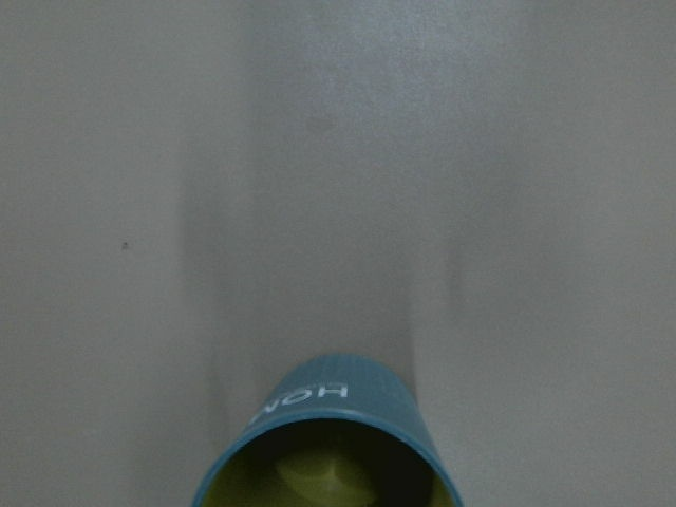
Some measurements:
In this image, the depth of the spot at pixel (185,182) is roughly 243mm.
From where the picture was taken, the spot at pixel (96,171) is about 245mm away.
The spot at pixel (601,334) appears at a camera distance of 232mm.
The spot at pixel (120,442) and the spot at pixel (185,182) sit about 133mm from each other.
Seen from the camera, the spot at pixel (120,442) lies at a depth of 243mm.
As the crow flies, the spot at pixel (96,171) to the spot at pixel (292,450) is 169mm.
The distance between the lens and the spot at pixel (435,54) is 237mm.
